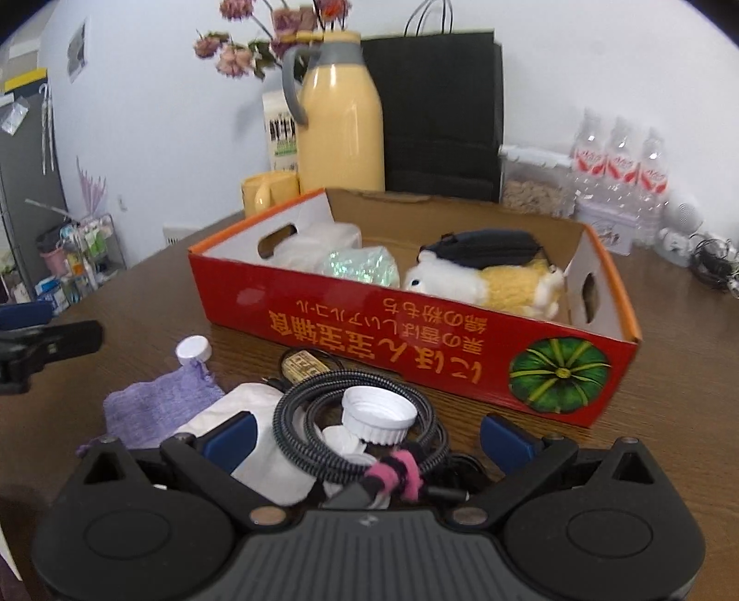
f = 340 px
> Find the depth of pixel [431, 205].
Roughly 37.6cm.
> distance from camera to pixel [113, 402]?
Roughly 19.2cm.
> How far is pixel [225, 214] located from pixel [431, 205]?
Roughly 84.2cm.
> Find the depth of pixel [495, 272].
Roughly 23.3cm.
